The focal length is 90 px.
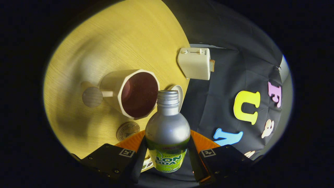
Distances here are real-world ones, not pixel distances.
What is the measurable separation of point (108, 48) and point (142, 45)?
0.380 ft

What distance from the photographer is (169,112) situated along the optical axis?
0.10 m

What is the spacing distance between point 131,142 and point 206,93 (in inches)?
24.54

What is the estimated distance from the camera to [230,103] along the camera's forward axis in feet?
1.72

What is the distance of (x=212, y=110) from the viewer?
566 mm

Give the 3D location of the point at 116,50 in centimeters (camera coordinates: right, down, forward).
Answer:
(-12.6, -12.9, 14.7)

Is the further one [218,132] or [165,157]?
[218,132]

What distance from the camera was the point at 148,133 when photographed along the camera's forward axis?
102 millimetres

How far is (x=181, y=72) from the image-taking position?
466mm

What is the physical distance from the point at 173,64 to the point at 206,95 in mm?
379

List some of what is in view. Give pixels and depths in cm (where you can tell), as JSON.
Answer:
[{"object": "cup", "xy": [130, 91], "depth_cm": 16.8}, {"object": "bottle", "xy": [167, 130], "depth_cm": 9.2}, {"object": "coaster", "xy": [127, 131], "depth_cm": 22.0}, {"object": "table", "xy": [109, 39]}]

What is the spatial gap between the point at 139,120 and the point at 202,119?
1.557ft

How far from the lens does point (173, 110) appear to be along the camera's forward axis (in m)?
0.10

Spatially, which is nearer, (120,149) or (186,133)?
(120,149)

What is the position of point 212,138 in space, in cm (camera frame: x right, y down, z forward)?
(32.9, 35.4, 51.5)

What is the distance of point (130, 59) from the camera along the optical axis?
191 millimetres

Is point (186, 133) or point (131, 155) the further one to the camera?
point (186, 133)

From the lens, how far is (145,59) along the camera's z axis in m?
0.23
